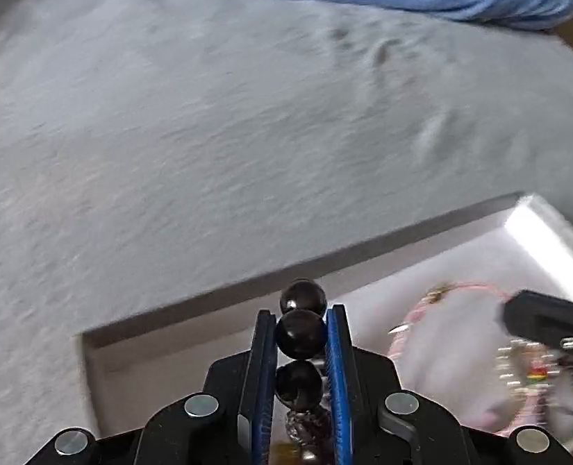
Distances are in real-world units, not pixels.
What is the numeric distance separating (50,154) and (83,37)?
224 mm

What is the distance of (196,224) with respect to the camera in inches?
10.03

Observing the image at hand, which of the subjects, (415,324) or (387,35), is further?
(387,35)

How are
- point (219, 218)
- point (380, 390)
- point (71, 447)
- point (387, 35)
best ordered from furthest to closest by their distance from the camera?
point (387, 35) > point (219, 218) > point (380, 390) > point (71, 447)

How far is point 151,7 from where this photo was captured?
0.51 m

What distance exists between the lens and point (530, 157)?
39.0 centimetres

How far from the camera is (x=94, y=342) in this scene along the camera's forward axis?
0.521ft

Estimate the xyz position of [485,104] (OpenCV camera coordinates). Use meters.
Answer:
(0.237, -0.152, 0.455)

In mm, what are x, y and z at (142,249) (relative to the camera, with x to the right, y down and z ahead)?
(-82, 10, 235)

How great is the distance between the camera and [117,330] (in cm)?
16.2

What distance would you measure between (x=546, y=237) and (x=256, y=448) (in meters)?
0.27

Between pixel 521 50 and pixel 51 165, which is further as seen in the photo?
pixel 521 50

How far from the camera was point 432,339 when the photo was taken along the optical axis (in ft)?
0.71

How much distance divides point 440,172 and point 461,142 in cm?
6.7

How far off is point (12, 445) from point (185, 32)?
0.45 meters

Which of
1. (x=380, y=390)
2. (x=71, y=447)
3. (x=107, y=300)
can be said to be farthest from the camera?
(x=107, y=300)

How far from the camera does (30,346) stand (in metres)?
0.18

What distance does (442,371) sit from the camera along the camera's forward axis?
0.670 ft

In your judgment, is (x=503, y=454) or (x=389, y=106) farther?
(x=389, y=106)

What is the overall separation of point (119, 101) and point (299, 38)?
0.25m

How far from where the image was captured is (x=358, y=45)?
506 millimetres

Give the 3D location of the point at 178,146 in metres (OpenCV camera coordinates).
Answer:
(-0.079, -0.063, 0.302)

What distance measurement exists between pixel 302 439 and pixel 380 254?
0.13m
